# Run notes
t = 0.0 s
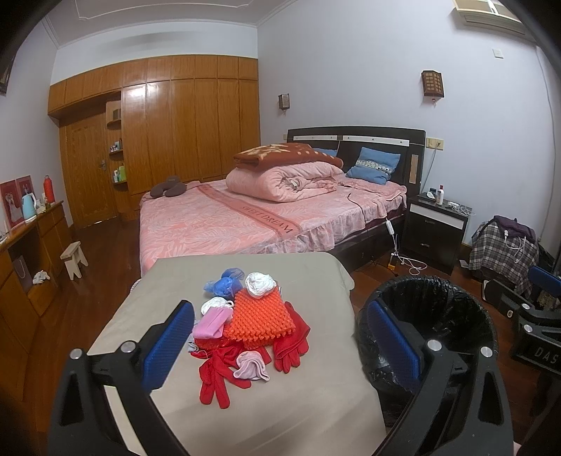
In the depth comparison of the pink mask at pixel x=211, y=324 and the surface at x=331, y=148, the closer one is the pink mask at pixel x=211, y=324.
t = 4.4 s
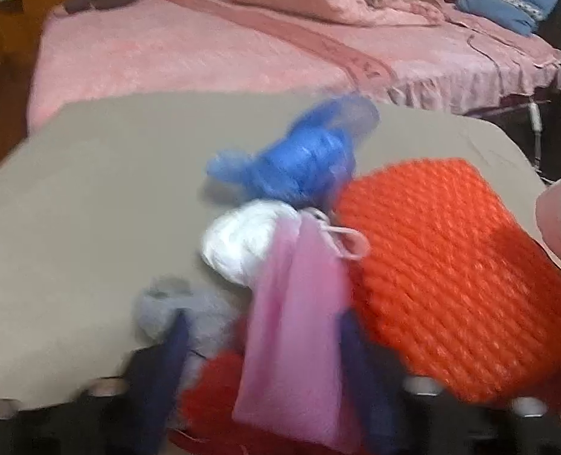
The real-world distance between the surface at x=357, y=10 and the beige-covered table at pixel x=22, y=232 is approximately 41 inches.
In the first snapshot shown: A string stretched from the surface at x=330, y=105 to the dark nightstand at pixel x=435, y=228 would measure 71 inches.
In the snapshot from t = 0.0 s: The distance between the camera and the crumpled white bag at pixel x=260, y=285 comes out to 15 inches.
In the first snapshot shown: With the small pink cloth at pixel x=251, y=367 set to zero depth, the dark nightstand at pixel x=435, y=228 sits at 38 inches.
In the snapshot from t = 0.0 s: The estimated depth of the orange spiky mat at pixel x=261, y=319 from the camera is 13 inches.
